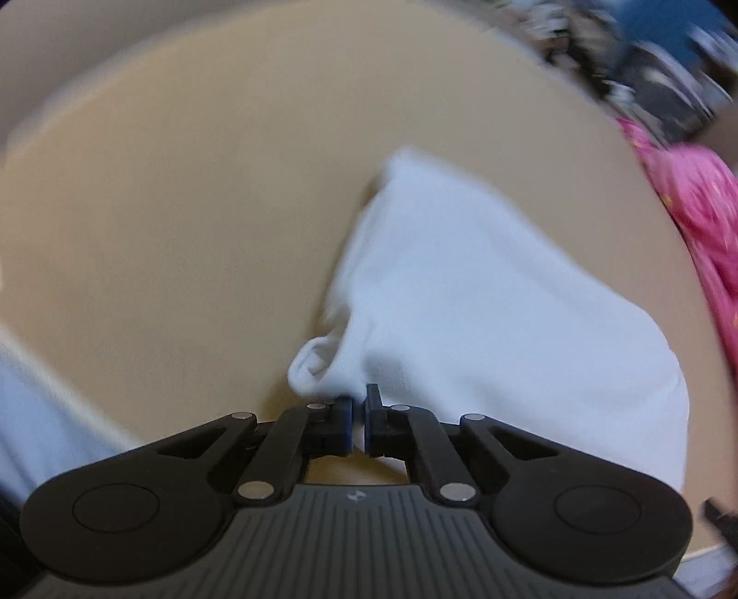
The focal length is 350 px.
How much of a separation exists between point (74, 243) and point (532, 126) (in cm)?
66.0

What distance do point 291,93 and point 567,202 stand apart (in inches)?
15.06

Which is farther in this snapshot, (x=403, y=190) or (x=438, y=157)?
(x=438, y=157)

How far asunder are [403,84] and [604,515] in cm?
50.6

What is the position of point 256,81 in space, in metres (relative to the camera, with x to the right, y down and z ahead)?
(-0.116, -0.262, 0.321)

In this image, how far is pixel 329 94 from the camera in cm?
34.1

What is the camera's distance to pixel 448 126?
0.38m

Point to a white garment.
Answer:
(475,295)

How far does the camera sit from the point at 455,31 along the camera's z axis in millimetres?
701

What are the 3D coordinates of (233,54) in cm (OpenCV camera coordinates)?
(-16.5, -34.0, 34.4)

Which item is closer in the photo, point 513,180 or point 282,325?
point 282,325

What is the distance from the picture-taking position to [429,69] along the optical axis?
465 mm

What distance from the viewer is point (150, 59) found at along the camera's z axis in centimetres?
30.6

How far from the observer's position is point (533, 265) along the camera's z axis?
24.5 cm

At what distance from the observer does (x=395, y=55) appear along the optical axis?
45.6cm

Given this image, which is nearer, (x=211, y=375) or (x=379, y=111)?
(x=211, y=375)

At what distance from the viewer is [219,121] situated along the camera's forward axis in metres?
0.28

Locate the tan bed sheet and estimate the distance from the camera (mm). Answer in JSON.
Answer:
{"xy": [184, 221], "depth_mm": 221}

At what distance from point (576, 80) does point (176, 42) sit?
1826 millimetres
